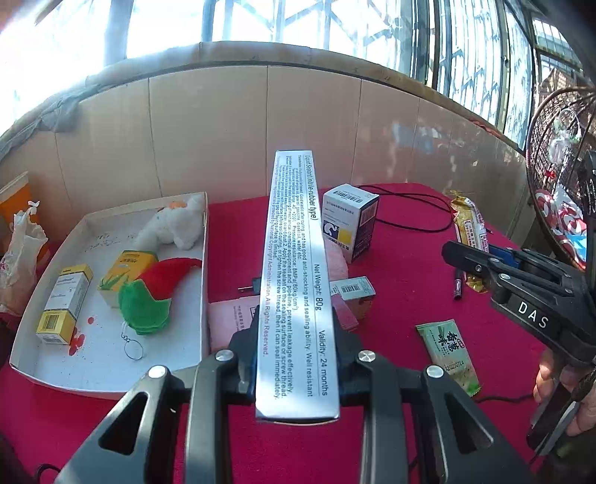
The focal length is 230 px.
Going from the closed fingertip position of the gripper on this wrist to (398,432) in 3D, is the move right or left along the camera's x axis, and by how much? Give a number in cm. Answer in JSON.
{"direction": "right", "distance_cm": 2.8}

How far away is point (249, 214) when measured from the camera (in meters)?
0.372

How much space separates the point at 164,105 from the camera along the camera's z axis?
263 mm

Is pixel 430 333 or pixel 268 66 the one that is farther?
pixel 268 66

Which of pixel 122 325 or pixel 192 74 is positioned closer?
pixel 122 325

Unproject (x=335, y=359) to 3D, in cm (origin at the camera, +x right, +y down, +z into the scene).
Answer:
(1.5, 3.8, 7.5)

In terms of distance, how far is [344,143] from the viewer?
0.432m

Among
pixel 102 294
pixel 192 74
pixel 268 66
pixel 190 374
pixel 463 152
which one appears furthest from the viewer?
pixel 463 152

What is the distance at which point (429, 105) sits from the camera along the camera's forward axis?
443mm

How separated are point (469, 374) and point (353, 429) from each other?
0.123m

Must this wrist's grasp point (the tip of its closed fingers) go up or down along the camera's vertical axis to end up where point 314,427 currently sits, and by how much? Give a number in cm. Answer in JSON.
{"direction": "down", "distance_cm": 9.5}

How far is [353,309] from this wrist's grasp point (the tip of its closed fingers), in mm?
90

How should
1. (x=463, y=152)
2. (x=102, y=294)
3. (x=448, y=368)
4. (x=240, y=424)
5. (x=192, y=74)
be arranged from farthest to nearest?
(x=463, y=152) → (x=192, y=74) → (x=102, y=294) → (x=448, y=368) → (x=240, y=424)

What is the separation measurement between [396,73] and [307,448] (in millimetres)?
698

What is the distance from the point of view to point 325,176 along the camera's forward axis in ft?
1.510

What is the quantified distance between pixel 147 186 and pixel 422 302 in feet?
1.471

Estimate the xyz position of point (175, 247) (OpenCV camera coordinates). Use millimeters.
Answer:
(-162, -7, 282)

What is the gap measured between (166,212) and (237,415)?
24.5 centimetres

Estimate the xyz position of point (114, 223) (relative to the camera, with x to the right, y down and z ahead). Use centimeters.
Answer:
(-31.6, -5.1, 30.8)

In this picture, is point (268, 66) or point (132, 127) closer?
point (132, 127)

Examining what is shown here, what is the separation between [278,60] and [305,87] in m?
0.081

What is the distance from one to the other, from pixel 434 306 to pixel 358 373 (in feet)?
0.671

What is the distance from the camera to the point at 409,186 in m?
0.531

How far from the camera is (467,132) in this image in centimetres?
55.3

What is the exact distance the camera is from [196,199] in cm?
27.0

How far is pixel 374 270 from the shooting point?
275 mm

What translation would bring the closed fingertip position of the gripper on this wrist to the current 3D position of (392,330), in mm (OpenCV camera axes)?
(96, 43, 74)
